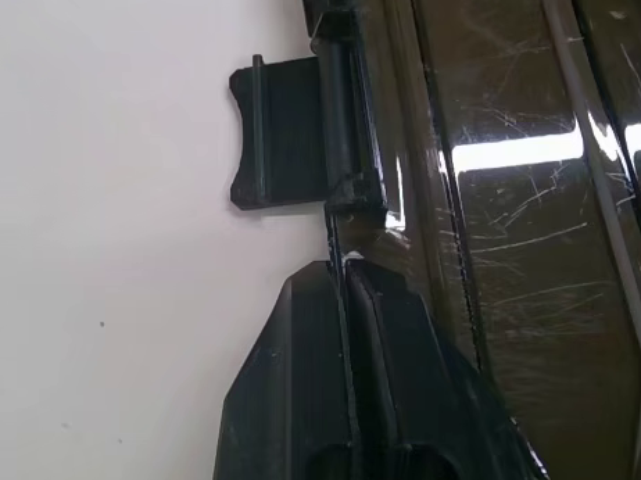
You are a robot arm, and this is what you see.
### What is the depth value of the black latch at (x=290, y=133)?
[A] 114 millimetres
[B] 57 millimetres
A

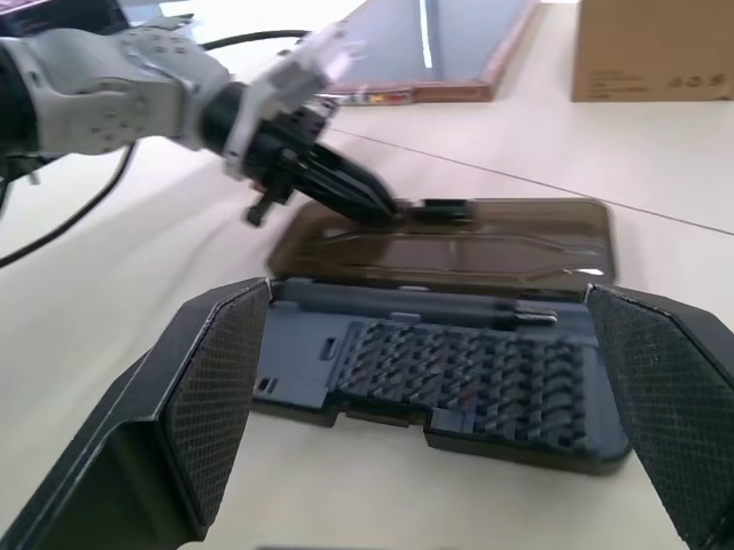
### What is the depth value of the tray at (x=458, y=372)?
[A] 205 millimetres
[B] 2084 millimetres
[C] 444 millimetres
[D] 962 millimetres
A

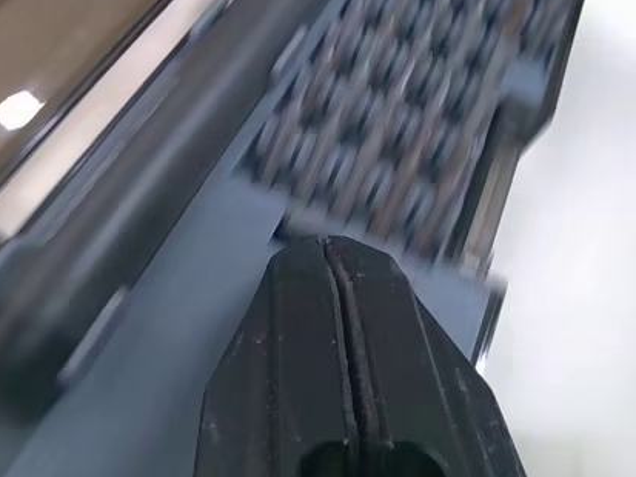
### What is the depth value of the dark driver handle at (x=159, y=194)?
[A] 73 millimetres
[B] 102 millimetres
B

